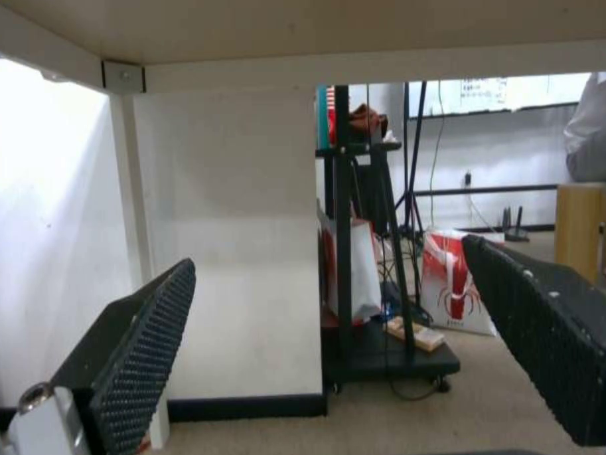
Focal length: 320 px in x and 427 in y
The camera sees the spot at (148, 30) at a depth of 52.1 centimetres.
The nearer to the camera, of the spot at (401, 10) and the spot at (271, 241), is the spot at (401, 10).
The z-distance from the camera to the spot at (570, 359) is 7.2 centimetres.
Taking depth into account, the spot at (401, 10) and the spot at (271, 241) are 50.8 centimetres apart.
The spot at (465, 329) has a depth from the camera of 131.2 centimetres.
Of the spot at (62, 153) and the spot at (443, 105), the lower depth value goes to the spot at (62, 153).
